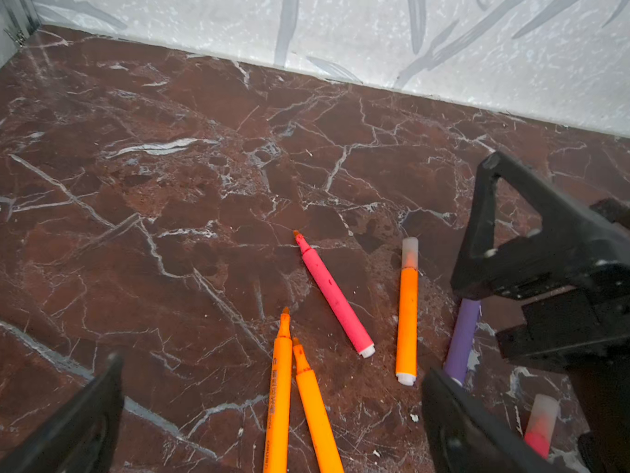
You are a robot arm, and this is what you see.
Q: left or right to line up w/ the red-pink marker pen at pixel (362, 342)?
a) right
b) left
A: a) right
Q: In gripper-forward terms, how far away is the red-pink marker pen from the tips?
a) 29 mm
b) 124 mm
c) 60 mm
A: b) 124 mm
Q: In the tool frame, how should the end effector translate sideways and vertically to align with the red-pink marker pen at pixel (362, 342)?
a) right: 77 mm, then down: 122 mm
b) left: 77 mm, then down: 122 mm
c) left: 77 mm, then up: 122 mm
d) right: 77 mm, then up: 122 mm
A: a) right: 77 mm, then down: 122 mm
